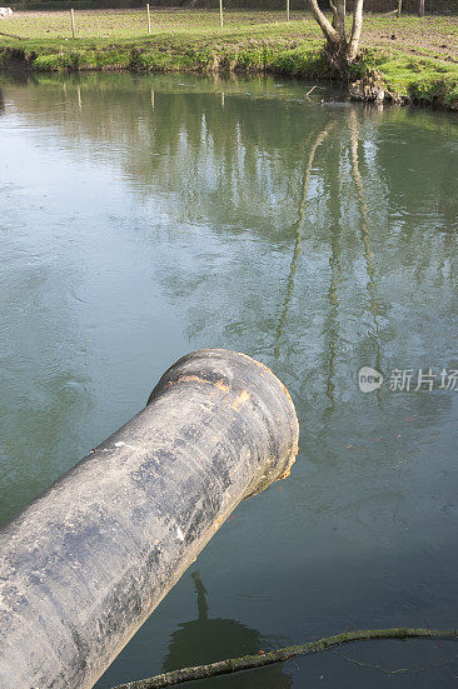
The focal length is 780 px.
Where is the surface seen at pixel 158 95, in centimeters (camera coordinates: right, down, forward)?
(-189, -666, 2110)

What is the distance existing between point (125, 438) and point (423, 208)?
8413mm

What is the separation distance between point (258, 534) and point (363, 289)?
3.93 m

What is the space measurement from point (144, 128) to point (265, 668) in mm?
14397

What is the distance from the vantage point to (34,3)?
44.6 metres

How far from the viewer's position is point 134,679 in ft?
11.3

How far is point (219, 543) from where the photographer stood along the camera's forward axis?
4.30 meters

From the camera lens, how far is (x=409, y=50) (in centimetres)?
2124

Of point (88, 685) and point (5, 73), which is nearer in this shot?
point (88, 685)

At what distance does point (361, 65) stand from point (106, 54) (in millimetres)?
10704

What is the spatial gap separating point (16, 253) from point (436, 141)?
8.31 metres

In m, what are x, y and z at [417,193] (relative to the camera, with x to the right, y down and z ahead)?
(2.65, -2.13, 11.06)

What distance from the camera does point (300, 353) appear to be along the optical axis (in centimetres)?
644

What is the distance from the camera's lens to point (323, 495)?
185 inches

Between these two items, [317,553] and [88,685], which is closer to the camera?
[88,685]

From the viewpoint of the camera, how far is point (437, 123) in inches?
620

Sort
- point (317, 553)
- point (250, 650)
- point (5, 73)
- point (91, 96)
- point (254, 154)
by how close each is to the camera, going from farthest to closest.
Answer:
point (5, 73) > point (91, 96) > point (254, 154) > point (317, 553) > point (250, 650)

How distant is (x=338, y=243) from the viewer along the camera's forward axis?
9086 millimetres

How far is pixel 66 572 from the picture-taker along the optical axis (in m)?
2.23

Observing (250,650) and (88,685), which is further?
(250,650)

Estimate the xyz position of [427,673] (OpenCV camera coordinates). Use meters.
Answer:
(0.90, 1.49, 3.45)

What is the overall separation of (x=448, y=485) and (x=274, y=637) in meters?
1.71

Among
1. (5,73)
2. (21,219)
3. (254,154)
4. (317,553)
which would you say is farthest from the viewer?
(5,73)
